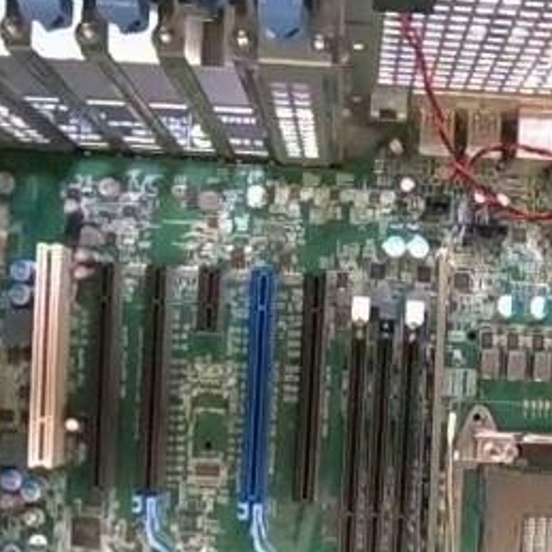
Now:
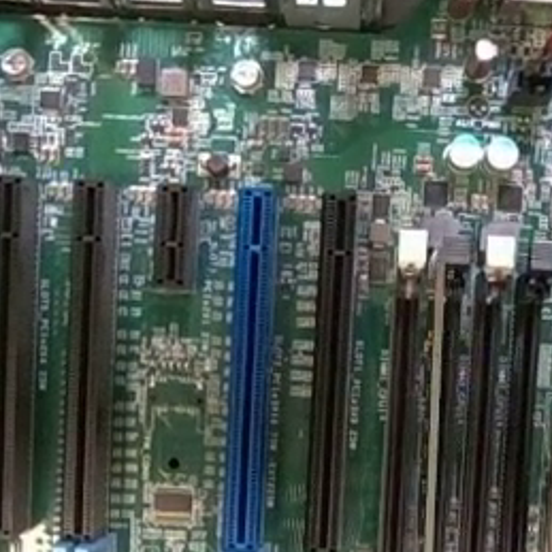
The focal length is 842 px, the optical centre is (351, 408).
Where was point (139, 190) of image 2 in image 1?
[187, 269]
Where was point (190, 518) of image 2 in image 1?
[218, 481]
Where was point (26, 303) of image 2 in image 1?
[114, 342]
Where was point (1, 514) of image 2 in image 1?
[98, 476]
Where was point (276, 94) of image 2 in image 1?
[274, 208]
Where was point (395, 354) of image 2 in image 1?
[351, 374]
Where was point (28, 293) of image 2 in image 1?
[115, 335]
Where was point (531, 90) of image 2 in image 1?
[434, 209]
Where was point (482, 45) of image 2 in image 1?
[405, 181]
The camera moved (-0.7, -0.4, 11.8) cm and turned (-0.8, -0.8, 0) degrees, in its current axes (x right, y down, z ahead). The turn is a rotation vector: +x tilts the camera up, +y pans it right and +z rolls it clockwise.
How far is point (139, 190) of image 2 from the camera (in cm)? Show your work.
Match in image 1: (187, 269)
Lens distortion: small
With the camera's turn undone = (187, 269) rotated by (0.8, 0.8, 0) degrees = (199, 257)
Disparity in y = 257 - 190 = 67 px
Pixels from centre = 257 - 408 = -151 px
Depth = (focal length * move down - pixels from centre * move ahead) / disparity = (842 * (-0.4) - (-151) * 11.8) / 67 = (-336.8 - (-1781.8)) / 67 = 1445 / 67 = 21.6 cm
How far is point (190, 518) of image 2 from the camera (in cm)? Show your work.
Match in image 1: (218, 481)
Lens distortion: small
With the camera's turn undone = (218, 481) rotated by (0.8, 0.8, 0) degrees = (230, 469)
Disparity in y = 469 - 518 = -49 px
Pixels from centre = 469 - 408 = 61 px
Depth = (focal length * move down - pixels from centre * move ahead) / disparity = (842 * (-0.4) - 61 * 11.8) / (-49) = (-336.8 - 719.8) / (-49) = -1056.6 / (-49) = 21.6 cm
